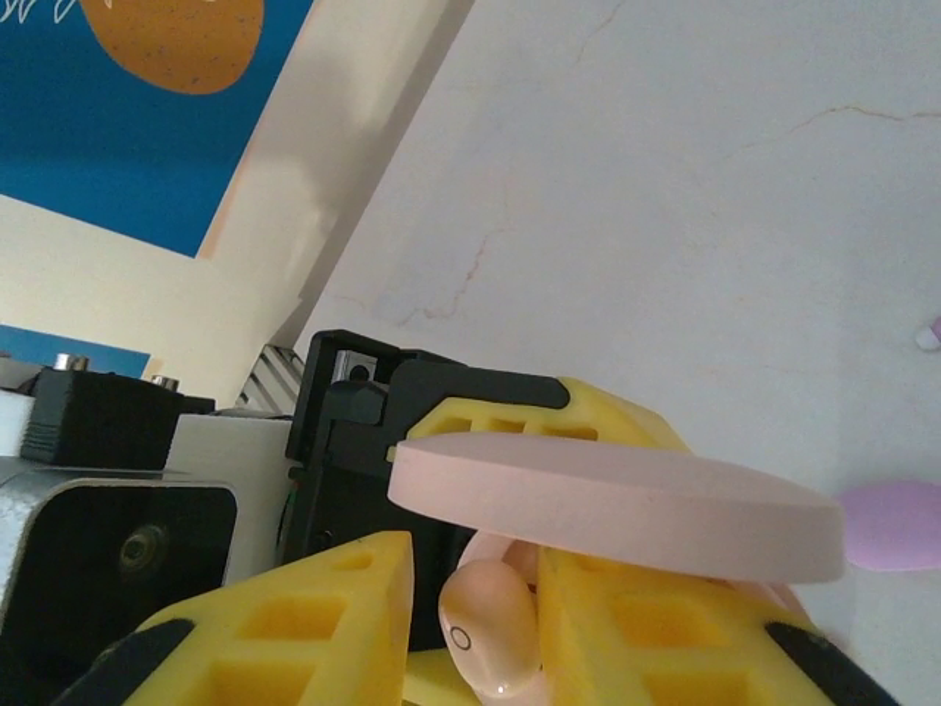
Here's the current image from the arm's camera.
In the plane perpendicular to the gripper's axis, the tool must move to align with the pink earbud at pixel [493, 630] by 0.3cm right and 1.5cm down.
